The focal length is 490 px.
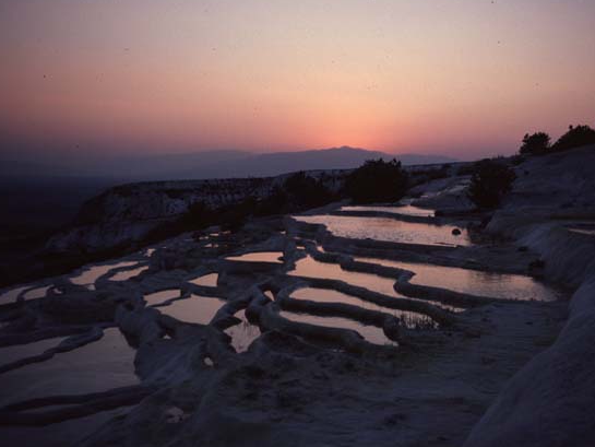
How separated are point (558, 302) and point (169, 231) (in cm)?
2916

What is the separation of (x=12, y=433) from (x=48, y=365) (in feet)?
8.68

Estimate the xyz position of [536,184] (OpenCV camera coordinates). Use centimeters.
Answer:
(1465, -241, 2984)

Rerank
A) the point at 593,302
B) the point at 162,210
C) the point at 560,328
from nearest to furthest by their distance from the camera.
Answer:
1. the point at 593,302
2. the point at 560,328
3. the point at 162,210

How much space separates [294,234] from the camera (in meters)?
22.4

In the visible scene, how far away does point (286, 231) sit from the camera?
24.8 metres

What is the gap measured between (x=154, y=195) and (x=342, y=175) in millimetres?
24958

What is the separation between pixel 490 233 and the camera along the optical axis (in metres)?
20.3

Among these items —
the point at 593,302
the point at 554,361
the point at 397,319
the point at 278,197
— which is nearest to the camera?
the point at 554,361

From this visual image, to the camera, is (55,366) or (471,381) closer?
(471,381)

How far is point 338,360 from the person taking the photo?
23.9 ft

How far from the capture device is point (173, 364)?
8.41 m

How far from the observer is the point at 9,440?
21.1 ft

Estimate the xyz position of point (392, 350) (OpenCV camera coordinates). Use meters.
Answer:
(1.52, 2.03, 7.83)

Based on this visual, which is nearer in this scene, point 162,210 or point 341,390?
point 341,390

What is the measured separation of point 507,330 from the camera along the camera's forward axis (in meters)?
8.24

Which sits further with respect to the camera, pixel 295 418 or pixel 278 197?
pixel 278 197

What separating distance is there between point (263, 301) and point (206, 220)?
23.9 m

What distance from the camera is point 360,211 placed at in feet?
97.7

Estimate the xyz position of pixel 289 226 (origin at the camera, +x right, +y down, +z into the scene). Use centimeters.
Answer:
(-39, 17, 2527)

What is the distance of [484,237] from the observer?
62.7 feet

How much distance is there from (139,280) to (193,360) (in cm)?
890

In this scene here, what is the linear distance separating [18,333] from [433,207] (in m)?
24.8
